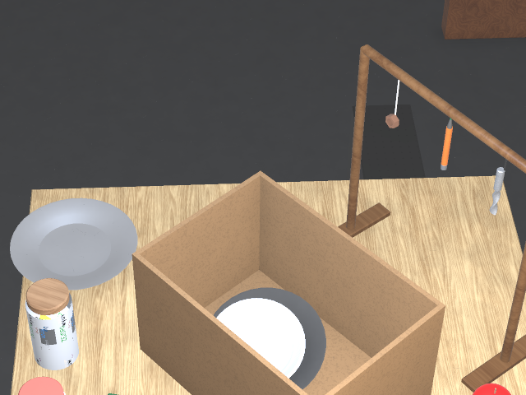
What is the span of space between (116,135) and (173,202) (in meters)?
1.538

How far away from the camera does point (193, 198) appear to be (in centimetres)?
230.8

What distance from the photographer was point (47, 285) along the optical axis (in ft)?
6.441

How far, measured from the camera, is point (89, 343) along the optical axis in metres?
2.071

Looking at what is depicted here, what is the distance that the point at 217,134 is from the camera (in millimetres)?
3809

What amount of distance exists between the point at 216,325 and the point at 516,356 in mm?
521

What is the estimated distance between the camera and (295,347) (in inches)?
78.82

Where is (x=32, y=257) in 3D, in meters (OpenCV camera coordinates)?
(-0.387, 0.100, 2.192)

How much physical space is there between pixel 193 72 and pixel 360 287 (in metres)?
2.131

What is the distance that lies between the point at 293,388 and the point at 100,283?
51.3 centimetres

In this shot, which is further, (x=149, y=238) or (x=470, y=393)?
(x=149, y=238)

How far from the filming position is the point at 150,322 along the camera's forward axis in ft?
6.506

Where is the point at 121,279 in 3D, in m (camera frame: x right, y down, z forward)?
(-0.236, 0.136, 2.170)

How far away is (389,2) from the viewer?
14.044 ft

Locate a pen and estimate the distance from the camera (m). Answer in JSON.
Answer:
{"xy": [446, 146], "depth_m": 1.913}

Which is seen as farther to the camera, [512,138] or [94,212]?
[512,138]

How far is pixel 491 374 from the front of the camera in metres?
2.022

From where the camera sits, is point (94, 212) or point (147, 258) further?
point (94, 212)
